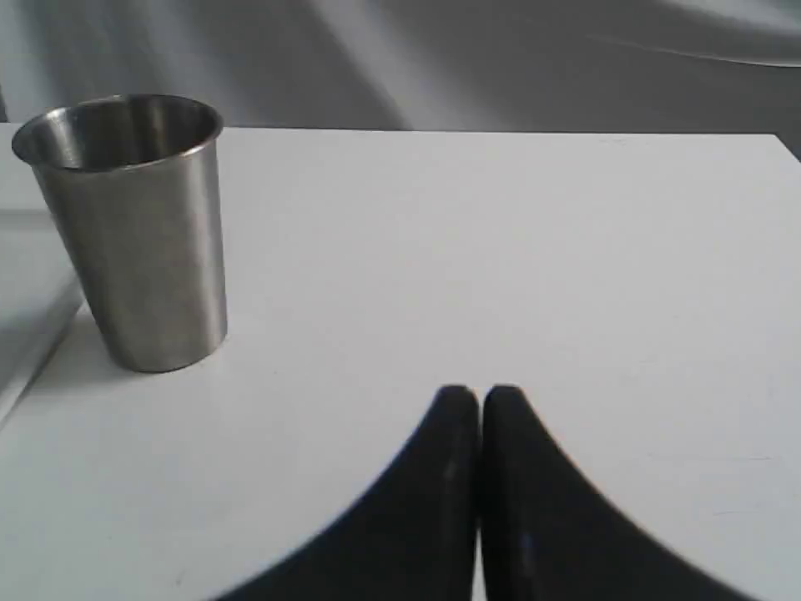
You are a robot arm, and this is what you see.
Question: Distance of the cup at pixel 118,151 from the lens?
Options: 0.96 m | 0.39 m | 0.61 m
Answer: 0.39 m

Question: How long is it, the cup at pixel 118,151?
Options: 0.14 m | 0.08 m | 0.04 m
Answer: 0.14 m

